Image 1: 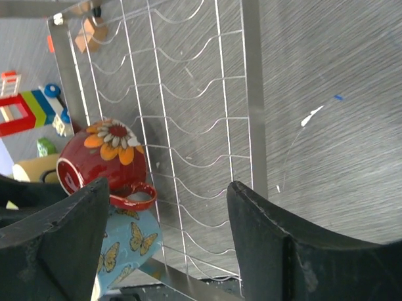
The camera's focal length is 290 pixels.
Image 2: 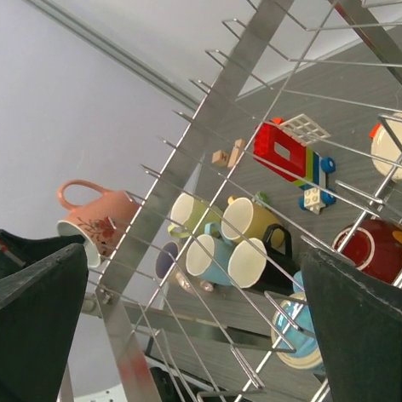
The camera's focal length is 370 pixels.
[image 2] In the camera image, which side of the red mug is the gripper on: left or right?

left

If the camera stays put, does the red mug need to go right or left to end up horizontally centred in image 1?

right

